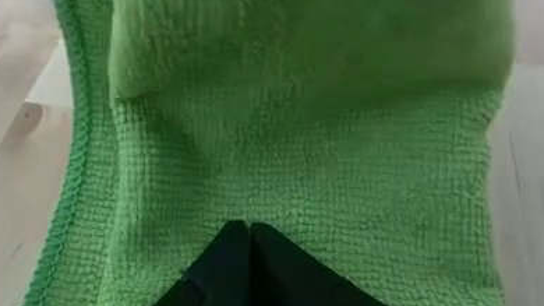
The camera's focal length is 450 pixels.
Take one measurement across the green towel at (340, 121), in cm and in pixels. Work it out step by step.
Real span ≈ 10.9 cm
Edge pixels: (76, 121), (490, 121)
Apparent span = 490 − 76 = 414 px
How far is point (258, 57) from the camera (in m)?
0.105
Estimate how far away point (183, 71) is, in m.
0.106
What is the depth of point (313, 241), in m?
0.105
